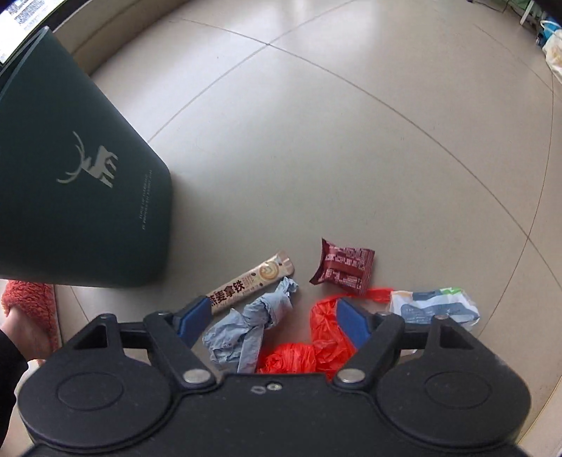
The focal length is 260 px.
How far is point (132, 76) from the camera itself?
1.628 ft

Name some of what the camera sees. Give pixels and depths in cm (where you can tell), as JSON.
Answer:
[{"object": "white-blue packet", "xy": [436, 306], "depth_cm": 26.1}, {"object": "red fuzzy slipper", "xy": [32, 309]}, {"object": "crumpled blue tissue", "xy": [253, 323], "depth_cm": 28.9}, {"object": "tan coffee stick packet", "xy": [253, 281], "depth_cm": 32.7}, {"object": "red plastic bag", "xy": [316, 338], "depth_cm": 28.0}, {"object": "dark red wrapper", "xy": [344, 267], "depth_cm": 30.2}]

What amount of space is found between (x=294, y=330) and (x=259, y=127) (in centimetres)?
30.1

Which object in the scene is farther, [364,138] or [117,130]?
[364,138]

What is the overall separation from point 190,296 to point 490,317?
0.441 meters

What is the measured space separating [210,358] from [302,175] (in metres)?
0.267

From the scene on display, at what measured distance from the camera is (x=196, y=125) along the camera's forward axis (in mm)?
410

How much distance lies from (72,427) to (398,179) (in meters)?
0.404

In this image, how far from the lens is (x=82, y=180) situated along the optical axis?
190mm

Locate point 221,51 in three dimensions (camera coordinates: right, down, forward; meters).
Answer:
(-0.099, -0.420, 0.461)

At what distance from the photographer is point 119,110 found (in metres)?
0.468

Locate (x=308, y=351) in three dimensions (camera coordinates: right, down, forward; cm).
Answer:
(4.5, 11.5, 27.5)

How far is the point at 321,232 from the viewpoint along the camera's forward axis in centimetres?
33.9

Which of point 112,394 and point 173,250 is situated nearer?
point 112,394

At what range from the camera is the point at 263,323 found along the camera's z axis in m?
0.291

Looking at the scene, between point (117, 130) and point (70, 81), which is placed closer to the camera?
point (70, 81)

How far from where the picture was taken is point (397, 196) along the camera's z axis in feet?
1.102

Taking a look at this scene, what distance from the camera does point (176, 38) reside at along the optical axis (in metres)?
0.512
